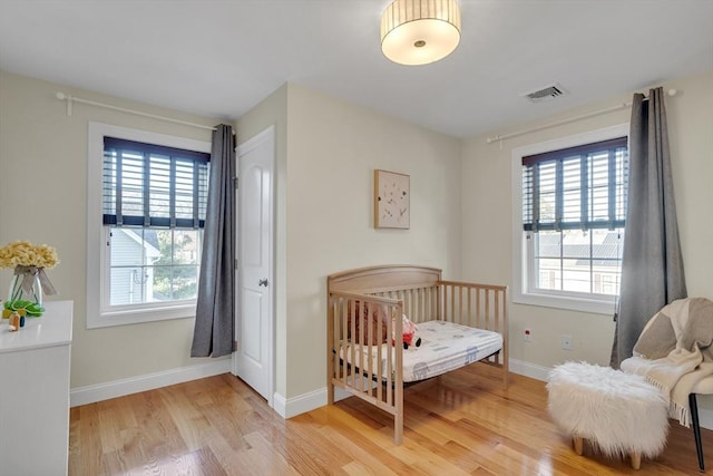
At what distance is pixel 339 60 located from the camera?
85.4 inches

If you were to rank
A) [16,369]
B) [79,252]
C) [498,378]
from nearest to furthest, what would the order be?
1. [16,369]
2. [79,252]
3. [498,378]

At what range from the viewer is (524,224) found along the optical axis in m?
3.23

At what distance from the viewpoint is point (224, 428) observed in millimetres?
2227

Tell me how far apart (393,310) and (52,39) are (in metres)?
2.48

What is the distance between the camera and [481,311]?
3.33 m

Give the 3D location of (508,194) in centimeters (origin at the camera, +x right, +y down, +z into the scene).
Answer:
(142, -41, 333)

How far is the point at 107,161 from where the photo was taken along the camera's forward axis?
2.64 meters

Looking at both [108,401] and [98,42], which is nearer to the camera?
[98,42]

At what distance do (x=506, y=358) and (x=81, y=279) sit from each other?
127 inches

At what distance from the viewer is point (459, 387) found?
9.42 feet

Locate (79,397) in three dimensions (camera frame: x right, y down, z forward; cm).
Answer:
(-193, 111, 249)

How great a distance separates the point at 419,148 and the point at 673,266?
2.06 m

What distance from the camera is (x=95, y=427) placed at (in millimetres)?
2209

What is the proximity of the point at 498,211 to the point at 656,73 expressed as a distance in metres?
1.49

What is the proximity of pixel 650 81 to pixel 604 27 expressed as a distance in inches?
36.4

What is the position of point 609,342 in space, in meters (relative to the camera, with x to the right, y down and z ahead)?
(1.90, 0.79, 2.67)

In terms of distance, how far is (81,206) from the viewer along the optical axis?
2523 mm

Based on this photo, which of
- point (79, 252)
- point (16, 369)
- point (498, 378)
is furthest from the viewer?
point (498, 378)

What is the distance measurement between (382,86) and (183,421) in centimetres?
262

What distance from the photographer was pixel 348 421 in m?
2.31

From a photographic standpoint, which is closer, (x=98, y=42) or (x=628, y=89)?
(x=98, y=42)

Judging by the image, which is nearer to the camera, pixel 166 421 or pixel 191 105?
pixel 166 421
